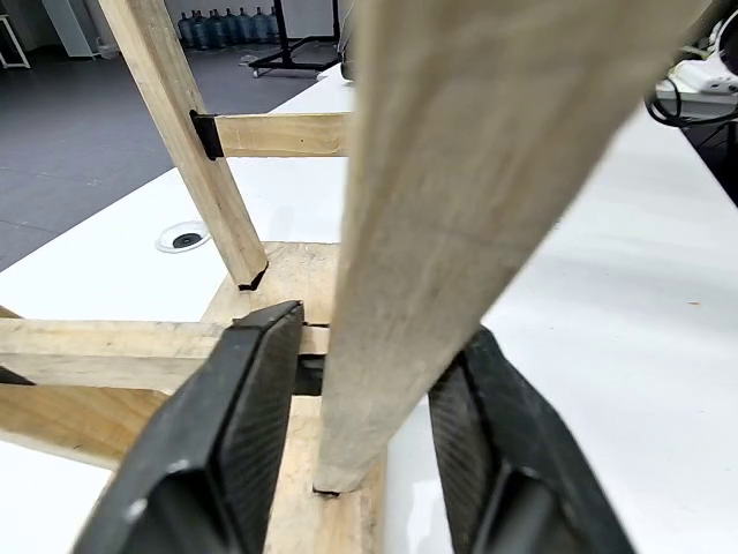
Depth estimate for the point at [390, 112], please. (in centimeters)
4.1 cm.
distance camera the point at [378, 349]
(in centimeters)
6.6 cm.
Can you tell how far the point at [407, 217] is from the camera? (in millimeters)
49 mm.
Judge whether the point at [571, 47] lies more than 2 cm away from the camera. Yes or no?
Yes.
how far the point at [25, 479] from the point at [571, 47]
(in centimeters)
30.2 cm.
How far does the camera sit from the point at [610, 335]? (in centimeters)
26.0 cm.
